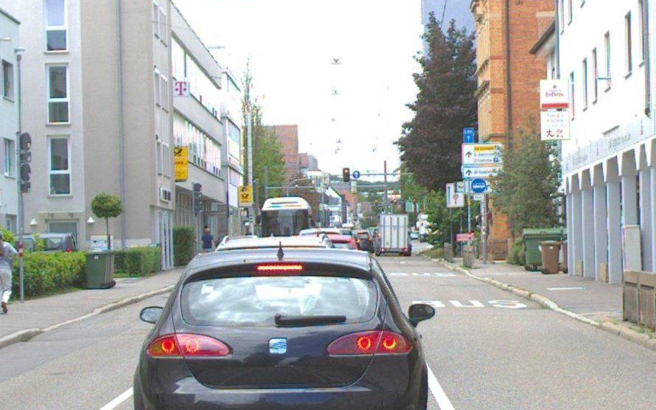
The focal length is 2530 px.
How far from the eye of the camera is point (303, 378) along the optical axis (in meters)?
13.9

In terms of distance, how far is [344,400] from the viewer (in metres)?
13.8

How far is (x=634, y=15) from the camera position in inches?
2283

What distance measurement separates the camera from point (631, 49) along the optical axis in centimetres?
5992

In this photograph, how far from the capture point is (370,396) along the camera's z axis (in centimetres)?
1393

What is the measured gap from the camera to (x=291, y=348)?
1395 centimetres

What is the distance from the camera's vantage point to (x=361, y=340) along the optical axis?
13863 mm
